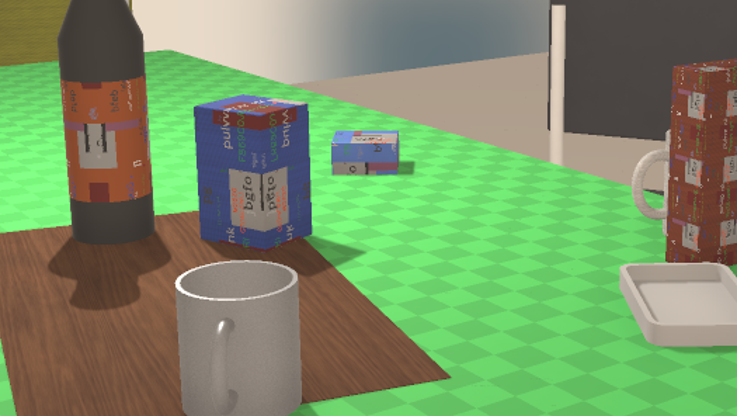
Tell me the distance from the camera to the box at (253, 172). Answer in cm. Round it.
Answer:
approximately 111 cm
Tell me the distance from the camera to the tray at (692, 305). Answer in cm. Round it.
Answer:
approximately 97 cm
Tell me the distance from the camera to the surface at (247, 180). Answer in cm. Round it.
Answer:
approximately 112 cm
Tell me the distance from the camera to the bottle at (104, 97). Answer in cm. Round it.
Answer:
approximately 112 cm
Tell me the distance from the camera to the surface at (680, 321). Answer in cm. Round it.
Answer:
approximately 94 cm
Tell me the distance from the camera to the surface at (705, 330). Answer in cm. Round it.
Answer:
approximately 89 cm
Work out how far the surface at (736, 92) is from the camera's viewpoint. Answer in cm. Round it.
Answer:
approximately 102 cm
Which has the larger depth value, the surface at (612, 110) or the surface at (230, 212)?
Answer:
the surface at (612, 110)
